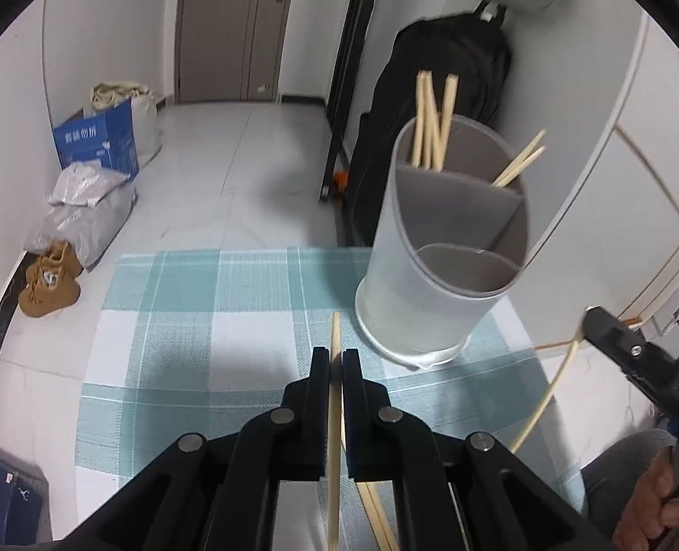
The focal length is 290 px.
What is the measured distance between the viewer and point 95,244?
67.4 centimetres

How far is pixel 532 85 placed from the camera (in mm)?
283

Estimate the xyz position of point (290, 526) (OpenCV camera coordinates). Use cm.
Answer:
(-3.1, 16.3, 13.7)

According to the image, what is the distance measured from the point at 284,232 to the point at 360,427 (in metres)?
0.920

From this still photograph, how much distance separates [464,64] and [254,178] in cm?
102.5

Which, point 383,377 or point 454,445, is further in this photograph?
point 383,377

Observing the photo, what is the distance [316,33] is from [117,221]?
1891 millimetres

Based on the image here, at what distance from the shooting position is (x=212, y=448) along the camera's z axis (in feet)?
0.211

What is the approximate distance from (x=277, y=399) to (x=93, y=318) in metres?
0.738

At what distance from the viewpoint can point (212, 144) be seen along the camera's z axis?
133.4 cm

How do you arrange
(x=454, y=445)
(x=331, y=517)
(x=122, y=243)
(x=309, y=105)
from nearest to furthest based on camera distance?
(x=454, y=445), (x=331, y=517), (x=122, y=243), (x=309, y=105)

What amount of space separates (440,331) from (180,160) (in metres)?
1.428

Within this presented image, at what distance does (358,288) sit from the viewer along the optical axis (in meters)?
0.267

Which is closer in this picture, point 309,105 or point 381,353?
point 381,353

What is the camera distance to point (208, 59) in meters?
1.609

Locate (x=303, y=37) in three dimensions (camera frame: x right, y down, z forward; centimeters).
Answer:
(-24.8, -175.3, 162.7)

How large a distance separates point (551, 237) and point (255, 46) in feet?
7.489

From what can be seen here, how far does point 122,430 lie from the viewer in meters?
0.149

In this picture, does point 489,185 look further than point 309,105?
No

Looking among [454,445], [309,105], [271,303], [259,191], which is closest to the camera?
[454,445]

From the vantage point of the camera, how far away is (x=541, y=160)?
0.989 feet

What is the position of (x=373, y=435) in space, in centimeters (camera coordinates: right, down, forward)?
(0.9, 4.2, 7.0)

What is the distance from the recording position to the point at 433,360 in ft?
0.762
